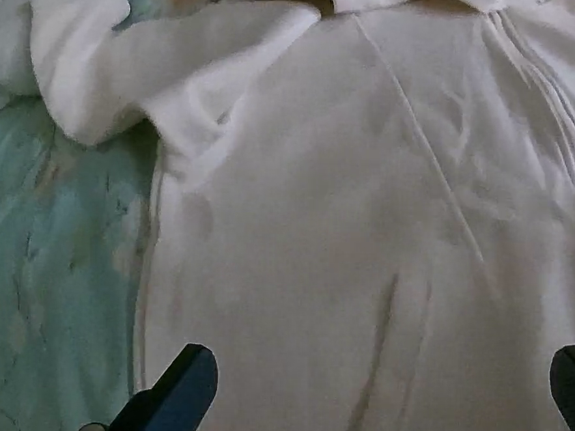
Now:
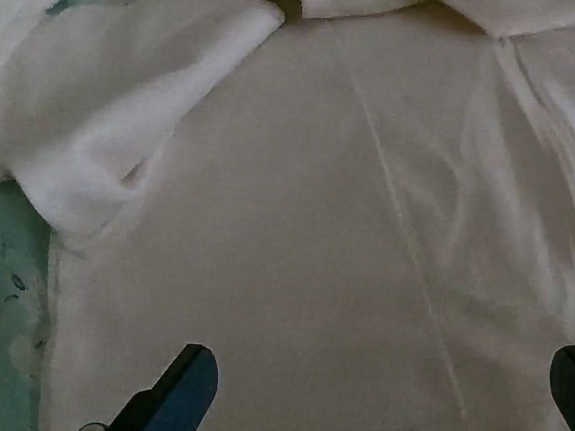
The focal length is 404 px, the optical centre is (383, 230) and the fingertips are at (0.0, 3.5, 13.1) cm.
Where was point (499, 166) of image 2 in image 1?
[494, 97]
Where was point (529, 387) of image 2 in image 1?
[530, 241]
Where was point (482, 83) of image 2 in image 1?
[476, 44]
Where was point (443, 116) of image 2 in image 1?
[447, 69]
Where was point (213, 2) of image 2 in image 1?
[263, 7]
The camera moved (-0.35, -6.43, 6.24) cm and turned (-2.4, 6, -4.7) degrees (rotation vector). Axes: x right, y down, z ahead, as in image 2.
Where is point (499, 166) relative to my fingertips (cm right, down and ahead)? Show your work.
Same point in image 1: (494, 97)
Lens distortion: too large to triangulate
Depth by eye ≈ 19.9 cm
Right of the camera ≈ 6.0 cm
Down from the camera ≈ -3.3 cm
Offset = (right, down, depth) - fingertips = (6.0, -3.3, 19.9) - (0.0, 3.5, 13.1) = (6.0, -6.8, 6.8) cm
Between the fingers? no
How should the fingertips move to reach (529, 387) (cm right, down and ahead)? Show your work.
Same point in image 1: (530, 241)
Lens distortion: too large to triangulate
Depth by eye ≈ 15.9 cm
Right of the camera ≈ 6.4 cm
Down from the camera ≈ 6.8 cm
Offset = (right, down, depth) - fingertips = (6.4, 6.8, 15.9) - (0.0, 3.5, 13.1) = (6.4, 3.3, 2.8) cm
Between the fingers? no
